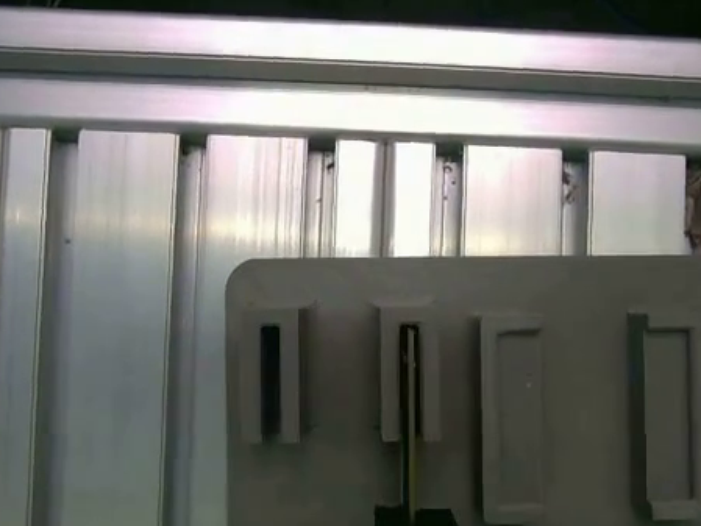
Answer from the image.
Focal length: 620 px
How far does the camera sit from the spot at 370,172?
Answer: Around 0.195 metres
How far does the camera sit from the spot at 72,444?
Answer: Around 0.188 metres
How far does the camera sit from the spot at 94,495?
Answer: Around 0.187 metres
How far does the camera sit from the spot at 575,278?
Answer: Around 0.182 metres
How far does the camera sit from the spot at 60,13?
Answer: Around 0.198 metres
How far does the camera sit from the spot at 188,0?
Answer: Around 1.052 metres
